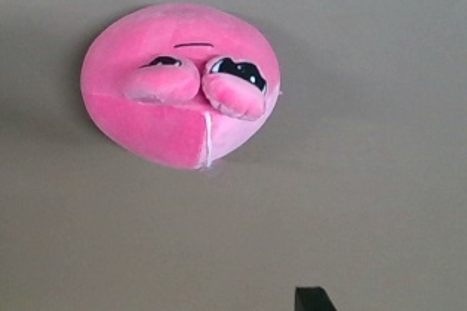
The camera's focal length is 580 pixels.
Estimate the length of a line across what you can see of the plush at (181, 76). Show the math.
Actual size ≈ 15.0 cm
Edge pixels: (142, 155), (215, 10)
Size in the image = √((215 − 142)² + (155 − 10)²) = 162 px
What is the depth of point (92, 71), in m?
0.536
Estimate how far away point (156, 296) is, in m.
0.683
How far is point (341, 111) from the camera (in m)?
0.635
